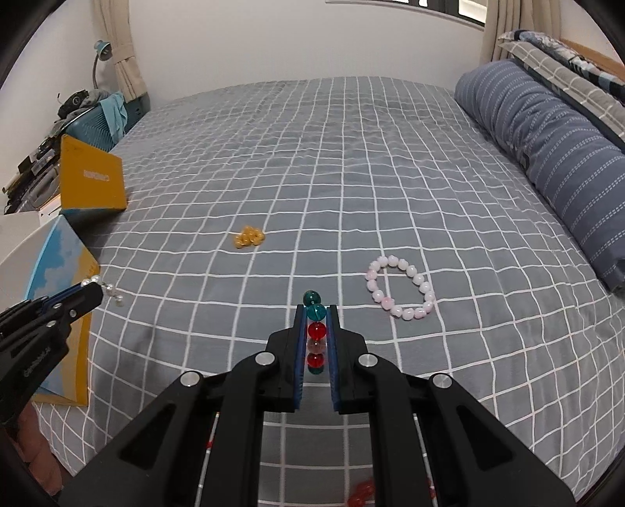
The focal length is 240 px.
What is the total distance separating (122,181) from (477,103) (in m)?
1.03

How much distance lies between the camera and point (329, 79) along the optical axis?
804mm

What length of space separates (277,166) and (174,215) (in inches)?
8.28

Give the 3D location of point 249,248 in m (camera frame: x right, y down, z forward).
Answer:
(-0.086, -0.006, 0.288)

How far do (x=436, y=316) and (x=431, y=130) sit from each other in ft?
1.91

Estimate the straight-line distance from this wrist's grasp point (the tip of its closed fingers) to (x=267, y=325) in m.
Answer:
0.10

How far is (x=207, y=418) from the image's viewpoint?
0.180ft

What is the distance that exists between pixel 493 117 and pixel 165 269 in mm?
860

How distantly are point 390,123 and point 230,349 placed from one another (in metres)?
0.67

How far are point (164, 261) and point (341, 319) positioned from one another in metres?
0.24

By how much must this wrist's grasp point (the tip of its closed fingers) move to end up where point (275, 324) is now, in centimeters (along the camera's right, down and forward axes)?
(-4.2, 3.0, 8.7)

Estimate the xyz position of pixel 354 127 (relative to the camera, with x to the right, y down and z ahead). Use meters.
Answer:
(0.092, -0.332, 0.569)

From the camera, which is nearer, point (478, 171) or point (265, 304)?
point (265, 304)

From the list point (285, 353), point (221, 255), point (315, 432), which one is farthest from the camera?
point (221, 255)

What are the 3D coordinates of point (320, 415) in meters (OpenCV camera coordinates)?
(0.001, 0.130, 0.163)

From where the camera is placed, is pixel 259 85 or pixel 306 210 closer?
pixel 306 210

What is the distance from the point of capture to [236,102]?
29.46 inches

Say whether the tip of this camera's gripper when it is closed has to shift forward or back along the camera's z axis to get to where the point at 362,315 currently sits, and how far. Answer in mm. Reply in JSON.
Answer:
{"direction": "forward", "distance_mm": 92}

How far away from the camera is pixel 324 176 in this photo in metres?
0.40

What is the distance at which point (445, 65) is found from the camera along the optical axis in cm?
70.5

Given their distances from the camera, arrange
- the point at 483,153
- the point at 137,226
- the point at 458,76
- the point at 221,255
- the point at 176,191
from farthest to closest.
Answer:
the point at 458,76 → the point at 483,153 → the point at 176,191 → the point at 137,226 → the point at 221,255

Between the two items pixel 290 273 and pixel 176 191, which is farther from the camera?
pixel 176 191

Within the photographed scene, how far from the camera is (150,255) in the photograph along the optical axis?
28.4 cm

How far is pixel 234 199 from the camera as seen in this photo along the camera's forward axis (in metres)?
0.37

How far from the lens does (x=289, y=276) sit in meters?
0.25

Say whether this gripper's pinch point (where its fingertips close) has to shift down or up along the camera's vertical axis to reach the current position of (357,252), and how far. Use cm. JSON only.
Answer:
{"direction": "up", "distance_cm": 3.7}

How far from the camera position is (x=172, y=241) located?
0.996ft
